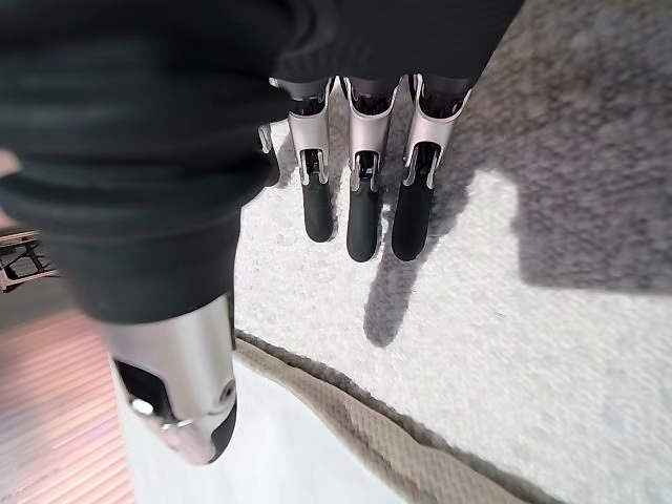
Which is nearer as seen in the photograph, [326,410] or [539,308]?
[539,308]

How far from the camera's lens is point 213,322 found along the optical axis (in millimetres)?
68

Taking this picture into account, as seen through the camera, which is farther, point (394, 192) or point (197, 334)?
point (394, 192)

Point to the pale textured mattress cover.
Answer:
(546, 357)

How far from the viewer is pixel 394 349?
0.157 meters

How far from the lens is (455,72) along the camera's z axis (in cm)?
7.4

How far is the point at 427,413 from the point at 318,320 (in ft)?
0.237

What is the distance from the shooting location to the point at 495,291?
0.404 feet

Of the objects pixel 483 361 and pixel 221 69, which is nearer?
pixel 221 69

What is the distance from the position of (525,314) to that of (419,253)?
0.042 m

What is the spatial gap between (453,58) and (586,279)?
81mm

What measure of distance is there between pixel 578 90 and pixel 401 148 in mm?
60

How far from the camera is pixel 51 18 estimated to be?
0.035 meters

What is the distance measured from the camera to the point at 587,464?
0.111 metres

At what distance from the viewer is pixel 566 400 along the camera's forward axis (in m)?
0.113

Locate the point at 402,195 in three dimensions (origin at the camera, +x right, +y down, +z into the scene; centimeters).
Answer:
(3.1, -2.7, 12.5)

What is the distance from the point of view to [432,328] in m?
0.142

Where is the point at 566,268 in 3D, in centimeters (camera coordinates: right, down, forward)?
(7.9, 0.0, 10.8)
